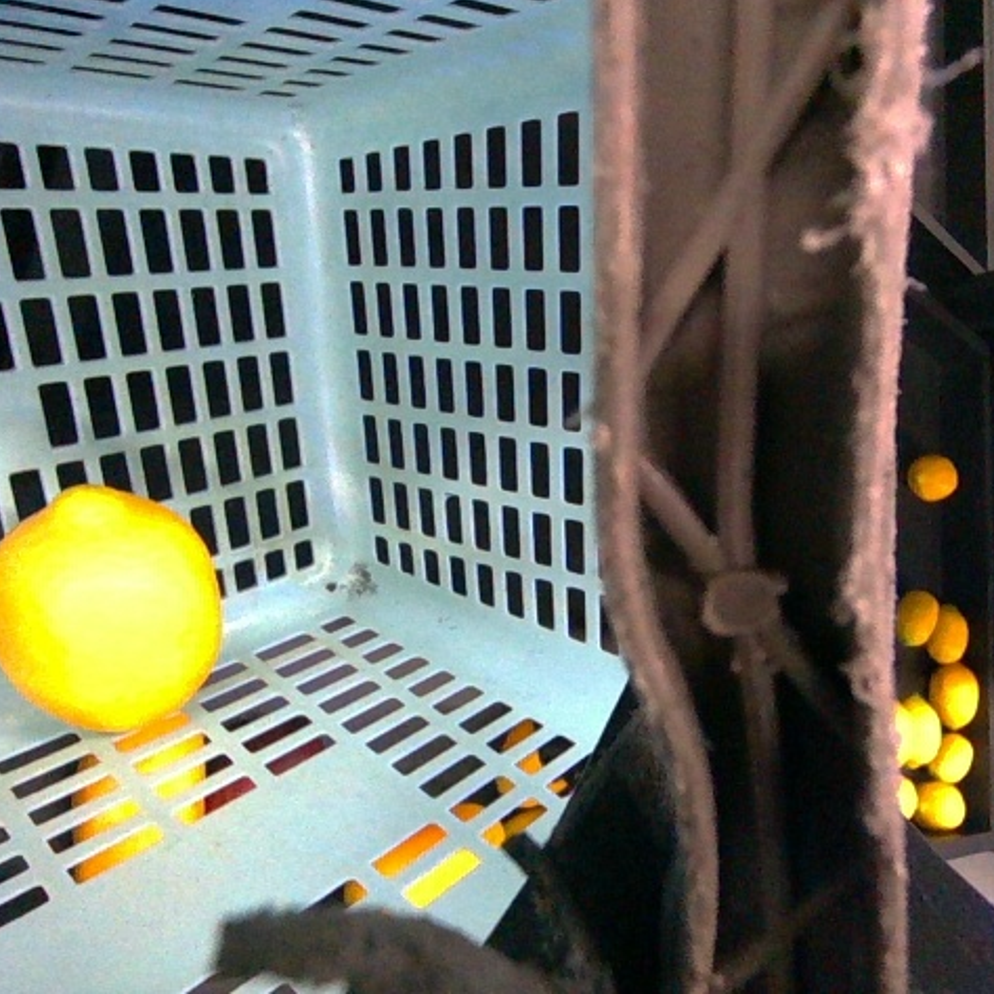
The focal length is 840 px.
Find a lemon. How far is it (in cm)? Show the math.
Location: (103, 607)
Opposite edges: (34, 513), (177, 707)
Span in pixels = √((177 − 34)² + (707 − 513)²) = 241 px
Real span ≈ 7.3 cm
Distance = focal length × real span / span in pixels = 840 × 7.3 / 241 = 25.4 cm
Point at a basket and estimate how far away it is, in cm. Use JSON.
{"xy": [271, 229], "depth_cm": 31.0}
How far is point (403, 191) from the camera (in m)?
0.288
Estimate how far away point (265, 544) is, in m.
0.332
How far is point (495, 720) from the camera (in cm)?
28.5
